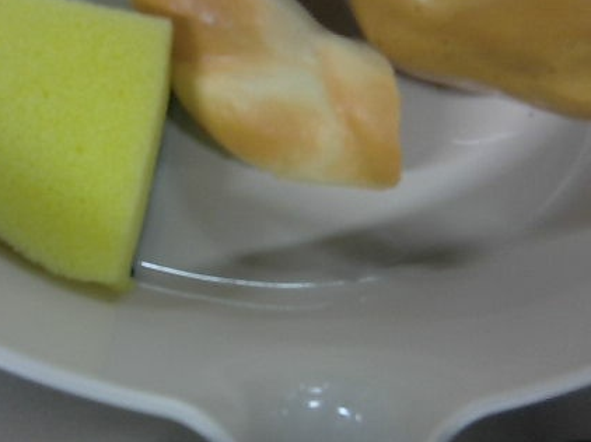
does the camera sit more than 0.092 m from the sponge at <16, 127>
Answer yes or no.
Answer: Yes.
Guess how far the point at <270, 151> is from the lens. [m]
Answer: 0.144
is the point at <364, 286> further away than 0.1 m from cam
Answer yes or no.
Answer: Yes.
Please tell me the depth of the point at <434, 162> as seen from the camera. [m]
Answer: 0.177
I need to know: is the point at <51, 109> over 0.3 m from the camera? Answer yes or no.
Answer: No.
